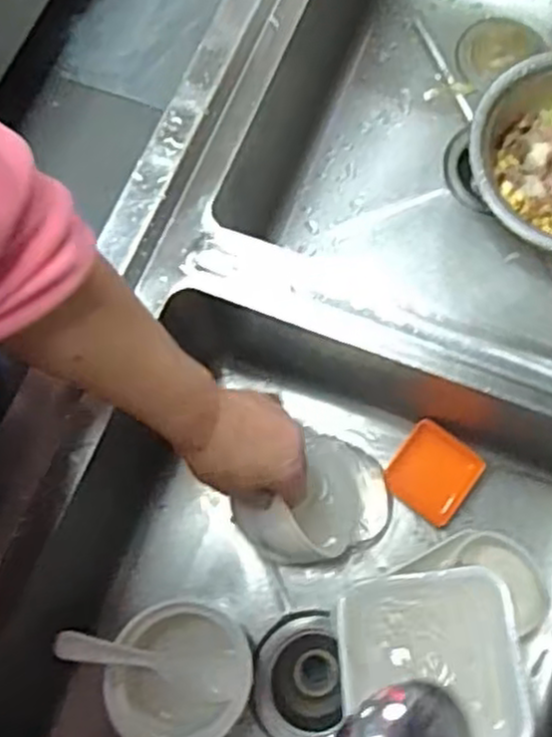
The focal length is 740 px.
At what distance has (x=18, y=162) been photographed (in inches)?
13.62

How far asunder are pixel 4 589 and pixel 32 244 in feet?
0.927

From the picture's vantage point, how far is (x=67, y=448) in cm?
55.0

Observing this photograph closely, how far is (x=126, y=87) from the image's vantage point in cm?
153.3

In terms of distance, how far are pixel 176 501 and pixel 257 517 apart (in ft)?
0.488

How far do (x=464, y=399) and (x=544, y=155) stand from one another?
30.4 centimetres

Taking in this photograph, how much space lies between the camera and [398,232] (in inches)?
31.27

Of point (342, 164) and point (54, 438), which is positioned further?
point (342, 164)

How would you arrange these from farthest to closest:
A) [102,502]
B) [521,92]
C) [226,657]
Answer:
[521,92], [226,657], [102,502]

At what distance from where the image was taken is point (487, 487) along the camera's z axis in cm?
70.7

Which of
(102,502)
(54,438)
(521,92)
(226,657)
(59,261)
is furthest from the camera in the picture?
(521,92)

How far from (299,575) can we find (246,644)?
7.8 cm

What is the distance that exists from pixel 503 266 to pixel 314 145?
0.814 ft

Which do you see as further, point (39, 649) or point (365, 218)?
point (365, 218)

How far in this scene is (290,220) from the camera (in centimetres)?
79.1

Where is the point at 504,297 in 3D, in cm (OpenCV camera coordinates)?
(24.4, -7.6, 76.6)

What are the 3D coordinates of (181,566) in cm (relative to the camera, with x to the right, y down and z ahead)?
(-8.5, 18.3, 72.9)

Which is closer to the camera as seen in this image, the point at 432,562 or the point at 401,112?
the point at 432,562

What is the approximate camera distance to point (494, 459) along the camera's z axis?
711 mm

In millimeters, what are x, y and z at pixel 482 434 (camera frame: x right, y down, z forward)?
(200, 64, 706)

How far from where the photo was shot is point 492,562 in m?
0.668

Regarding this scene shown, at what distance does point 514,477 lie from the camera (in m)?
0.710

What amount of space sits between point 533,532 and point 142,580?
36.9 centimetres
